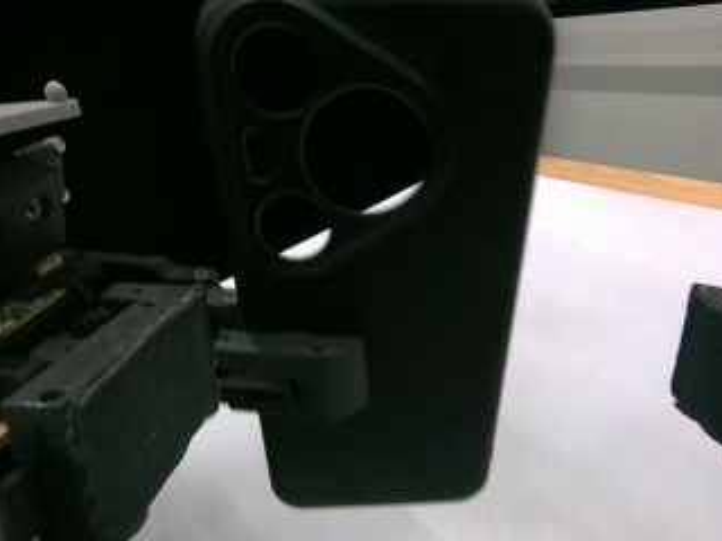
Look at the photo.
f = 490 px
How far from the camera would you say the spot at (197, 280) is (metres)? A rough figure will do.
0.17
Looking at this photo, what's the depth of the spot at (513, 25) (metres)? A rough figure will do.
0.08
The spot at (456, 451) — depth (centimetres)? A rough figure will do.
14
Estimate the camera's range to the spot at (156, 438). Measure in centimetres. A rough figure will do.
9
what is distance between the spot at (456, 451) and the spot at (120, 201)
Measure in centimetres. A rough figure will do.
118
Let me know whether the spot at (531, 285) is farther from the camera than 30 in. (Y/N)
N.
